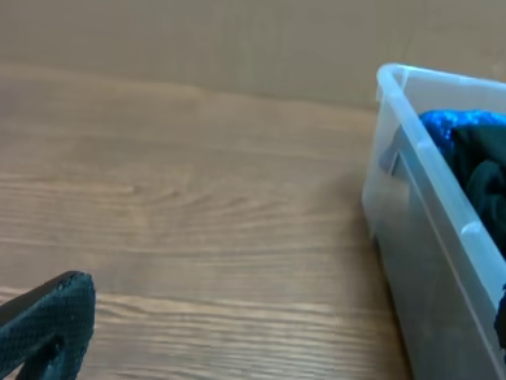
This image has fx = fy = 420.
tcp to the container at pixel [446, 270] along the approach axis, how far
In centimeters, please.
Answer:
The forward distance from the fingertips along the gripper's pointing direction to the container at pixel [446, 270] is 10.0 cm.
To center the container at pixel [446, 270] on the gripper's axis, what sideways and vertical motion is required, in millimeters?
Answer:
The in-plane displacement from the gripper axis to the container at pixel [446, 270] amounts to 80 mm to the right and 83 mm down.
